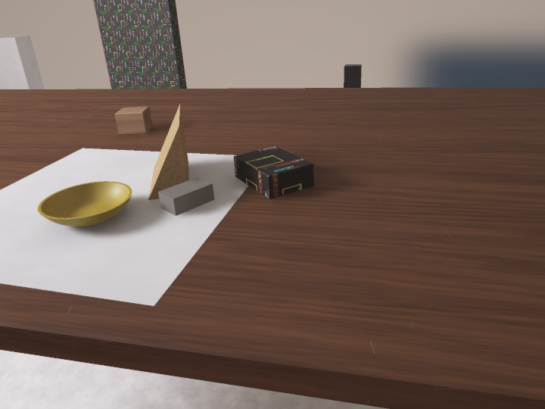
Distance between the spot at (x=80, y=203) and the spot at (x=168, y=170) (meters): 0.109
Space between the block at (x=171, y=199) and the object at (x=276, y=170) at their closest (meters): 0.051
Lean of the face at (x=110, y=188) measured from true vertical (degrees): 38
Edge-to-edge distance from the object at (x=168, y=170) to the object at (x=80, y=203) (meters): 0.026
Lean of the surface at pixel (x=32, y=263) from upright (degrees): 90
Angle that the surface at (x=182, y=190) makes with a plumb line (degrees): 89
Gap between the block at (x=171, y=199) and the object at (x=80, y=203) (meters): 0.029
